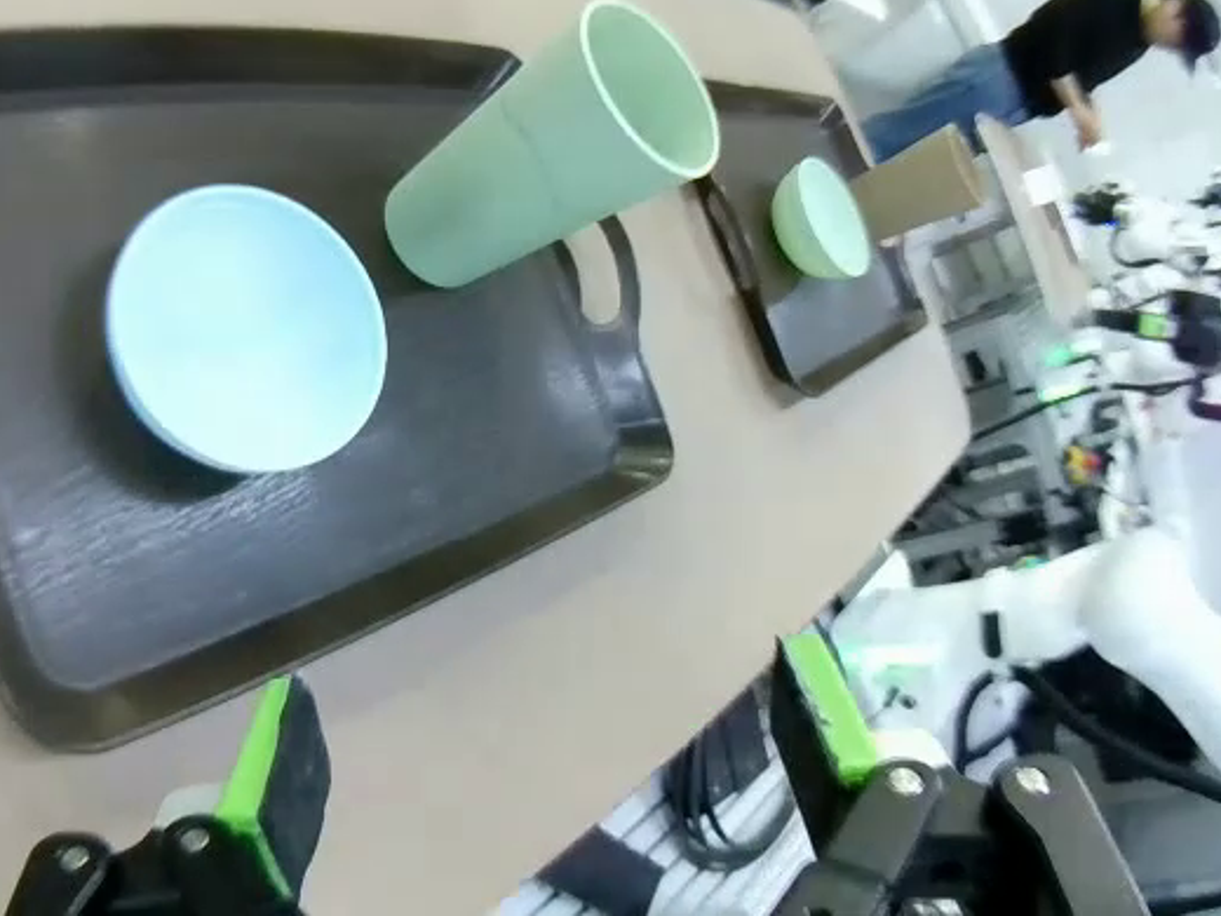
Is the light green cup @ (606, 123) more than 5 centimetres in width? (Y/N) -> Y
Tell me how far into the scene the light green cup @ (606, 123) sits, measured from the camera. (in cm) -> About 33.0 centimetres.
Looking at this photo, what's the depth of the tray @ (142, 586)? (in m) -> 0.312 metres from the camera.
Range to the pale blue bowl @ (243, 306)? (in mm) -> 339 millimetres or so.
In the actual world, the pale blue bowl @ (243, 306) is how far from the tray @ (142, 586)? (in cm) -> About 12.0 centimetres apart.
